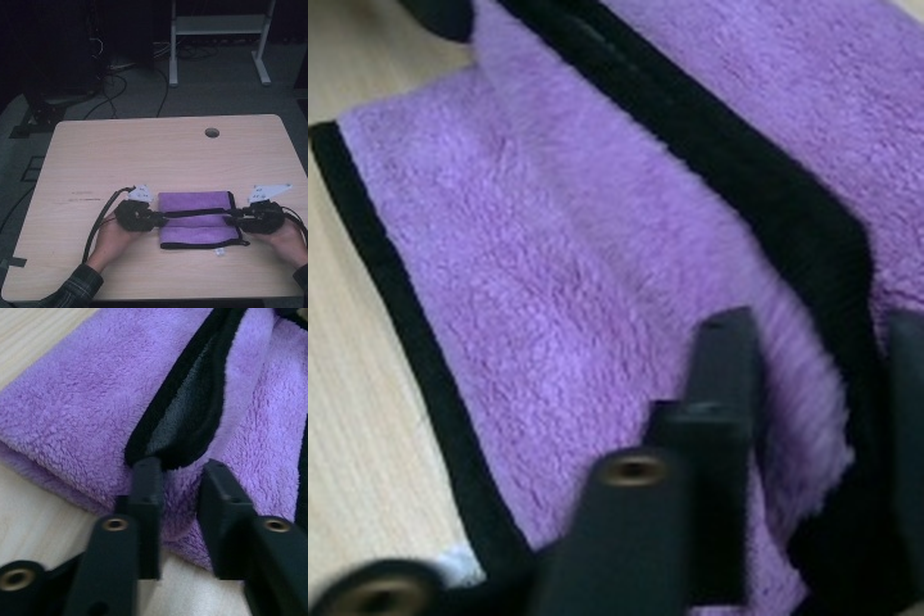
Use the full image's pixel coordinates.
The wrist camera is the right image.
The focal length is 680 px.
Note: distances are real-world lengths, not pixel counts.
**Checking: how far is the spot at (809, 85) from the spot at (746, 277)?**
~8.1 centimetres

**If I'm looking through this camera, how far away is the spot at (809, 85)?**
~16.7 centimetres

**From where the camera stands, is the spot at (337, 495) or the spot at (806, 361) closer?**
The spot at (806, 361)

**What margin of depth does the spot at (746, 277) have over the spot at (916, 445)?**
~3.6 centimetres

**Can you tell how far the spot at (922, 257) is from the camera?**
~11.3 centimetres

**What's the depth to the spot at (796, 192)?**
~10.8 centimetres

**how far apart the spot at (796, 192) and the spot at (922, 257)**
~2.7 centimetres

